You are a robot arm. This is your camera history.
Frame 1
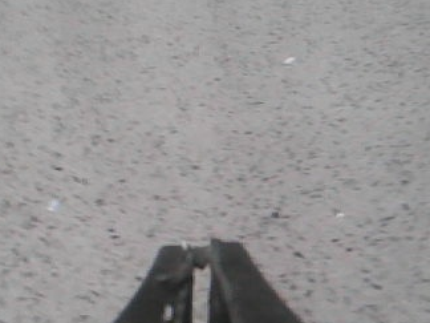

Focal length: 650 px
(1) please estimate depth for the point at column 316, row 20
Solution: I'd estimate 303 millimetres.
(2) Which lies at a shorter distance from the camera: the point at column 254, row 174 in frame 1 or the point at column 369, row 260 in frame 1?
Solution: Closer: the point at column 369, row 260 in frame 1
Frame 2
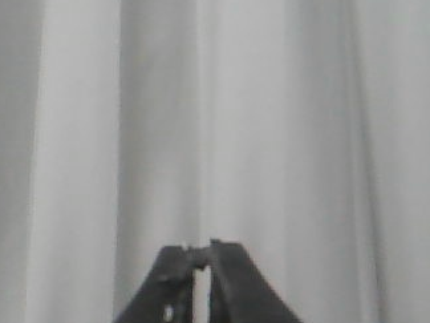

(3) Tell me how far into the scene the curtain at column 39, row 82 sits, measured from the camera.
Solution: Roughly 709 millimetres.
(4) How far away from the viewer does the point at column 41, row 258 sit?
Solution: The depth is 702 millimetres.
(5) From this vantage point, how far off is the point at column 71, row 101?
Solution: 701 millimetres, roughly.
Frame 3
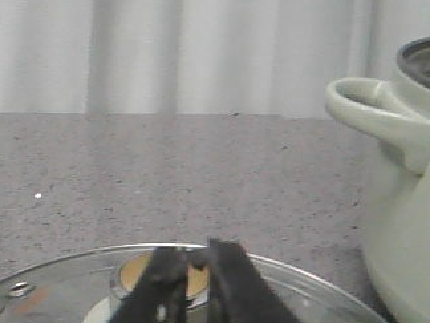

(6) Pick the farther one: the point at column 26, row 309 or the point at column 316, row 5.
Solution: My answer is the point at column 316, row 5.
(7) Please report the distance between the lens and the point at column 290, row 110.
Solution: Roughly 708 millimetres.
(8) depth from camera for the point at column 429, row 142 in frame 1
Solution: About 223 millimetres from the camera.
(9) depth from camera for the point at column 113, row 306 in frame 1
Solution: Estimated at 172 millimetres.
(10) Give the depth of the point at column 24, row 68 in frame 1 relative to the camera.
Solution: Estimated at 278 millimetres.
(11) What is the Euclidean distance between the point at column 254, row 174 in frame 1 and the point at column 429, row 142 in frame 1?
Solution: It's about 61 millimetres.
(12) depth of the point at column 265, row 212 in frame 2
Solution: It's 720 millimetres away.
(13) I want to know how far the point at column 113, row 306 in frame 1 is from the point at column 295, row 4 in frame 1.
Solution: 198 millimetres or so.
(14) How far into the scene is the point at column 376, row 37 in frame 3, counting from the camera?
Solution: Roughly 698 millimetres.
